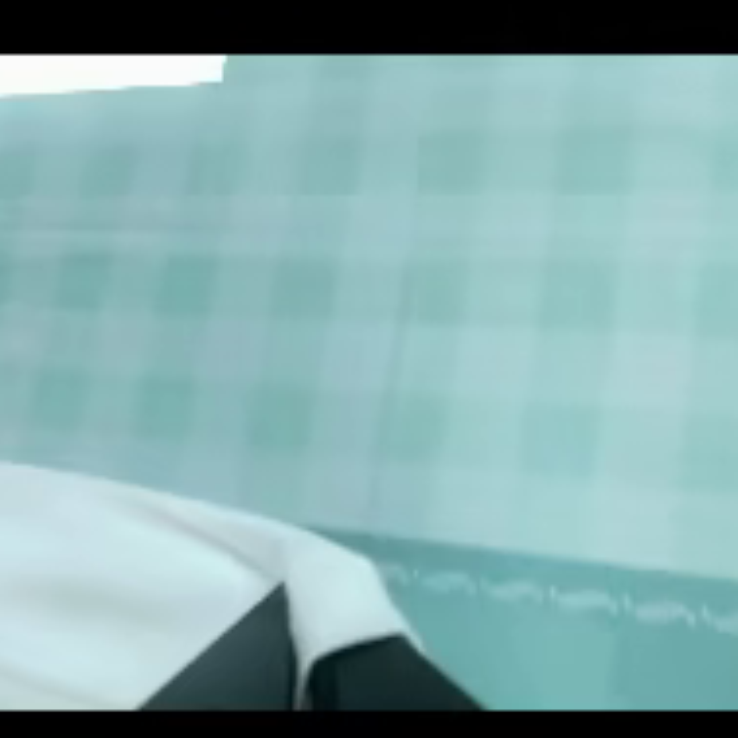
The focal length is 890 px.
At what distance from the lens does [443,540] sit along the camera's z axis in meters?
0.479

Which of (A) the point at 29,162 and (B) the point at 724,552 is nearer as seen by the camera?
(B) the point at 724,552

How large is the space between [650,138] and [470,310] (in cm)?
13.5

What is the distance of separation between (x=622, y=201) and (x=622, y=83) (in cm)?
7.2

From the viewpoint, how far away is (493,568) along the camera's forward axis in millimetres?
467

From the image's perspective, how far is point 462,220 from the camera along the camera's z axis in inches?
21.05

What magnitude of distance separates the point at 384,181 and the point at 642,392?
7.82 inches

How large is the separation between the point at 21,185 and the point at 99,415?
194 mm

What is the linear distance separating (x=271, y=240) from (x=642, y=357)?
0.232 meters

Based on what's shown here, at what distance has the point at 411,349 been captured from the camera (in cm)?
51.7

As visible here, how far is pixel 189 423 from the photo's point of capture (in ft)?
1.767

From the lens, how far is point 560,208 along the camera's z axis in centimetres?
52.2

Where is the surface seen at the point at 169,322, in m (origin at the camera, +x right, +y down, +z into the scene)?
(-0.128, -0.030, 0.569)

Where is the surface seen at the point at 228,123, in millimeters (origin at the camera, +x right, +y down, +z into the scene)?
(-94, -163, 601)

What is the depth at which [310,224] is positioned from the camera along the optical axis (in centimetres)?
56.0

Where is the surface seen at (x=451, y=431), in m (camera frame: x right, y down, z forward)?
(0.045, 0.035, 0.497)

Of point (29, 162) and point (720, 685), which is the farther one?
point (29, 162)

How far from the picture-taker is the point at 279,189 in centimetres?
57.4

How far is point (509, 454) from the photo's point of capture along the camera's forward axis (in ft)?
1.593

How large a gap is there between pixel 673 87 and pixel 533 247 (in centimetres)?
11.6
